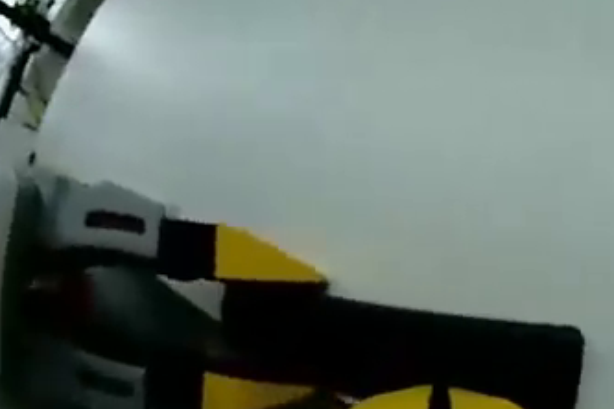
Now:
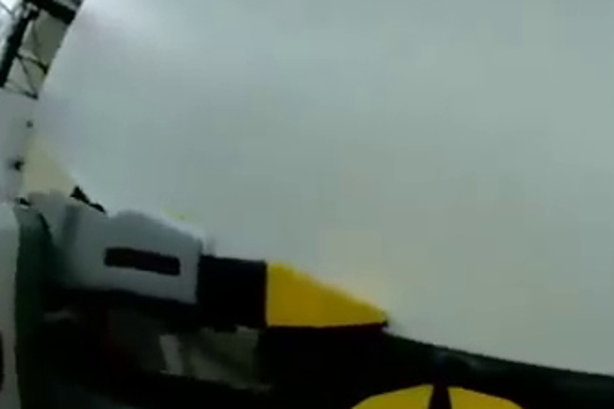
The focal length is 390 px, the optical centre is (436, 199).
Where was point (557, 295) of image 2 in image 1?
[495, 252]
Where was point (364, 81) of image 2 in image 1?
[324, 78]
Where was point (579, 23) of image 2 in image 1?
[514, 9]
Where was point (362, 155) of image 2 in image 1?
[320, 140]
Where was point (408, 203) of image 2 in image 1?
[358, 177]
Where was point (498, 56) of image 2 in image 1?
[440, 45]
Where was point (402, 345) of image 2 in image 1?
[346, 305]
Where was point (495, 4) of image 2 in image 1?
[439, 2]
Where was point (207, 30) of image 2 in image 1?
[195, 46]
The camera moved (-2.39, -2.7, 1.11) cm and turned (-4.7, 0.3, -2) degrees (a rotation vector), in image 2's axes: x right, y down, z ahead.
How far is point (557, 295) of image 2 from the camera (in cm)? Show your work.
Match in image 1: (495, 252)
Lens distortion: too large to triangulate
Depth ≈ 13.7 cm
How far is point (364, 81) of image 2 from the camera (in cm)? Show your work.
Match in image 1: (324, 78)
Lens distortion: too large to triangulate
Depth ≈ 17.9 cm
